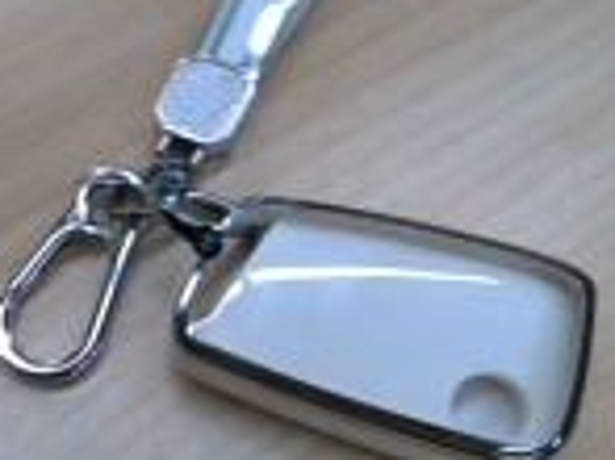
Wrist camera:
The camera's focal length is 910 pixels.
Q: Is it the fob near (382, 332) or the spot at pixel (487, 181) that's farther from the camera? Answer in JSON.
A: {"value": "spot at pixel (487, 181)"}
Q: Is the gap between the camera and the small carabiner near (60, 278) smaller than 90 mm? Answer in JSON.
A: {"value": false}
Q: Say how far the fob near (382, 332) is from the small carabiner near (60, 278). Answer in millimetres. Answer in JSON.
A: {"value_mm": 61}
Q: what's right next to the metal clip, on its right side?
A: The white key fob case with silver edges is to the right of the clip.
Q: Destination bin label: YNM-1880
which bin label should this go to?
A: It should go to the bin labelled YNM-1880.
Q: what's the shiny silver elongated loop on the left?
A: a metal carabiner clip
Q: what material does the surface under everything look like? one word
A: wood
Q: nearer the camera? the spot at pixel (123, 94) or the spot at pixel (311, 428)
Answer in JSON.
A: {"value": "spot at pixel (311, 428)"}
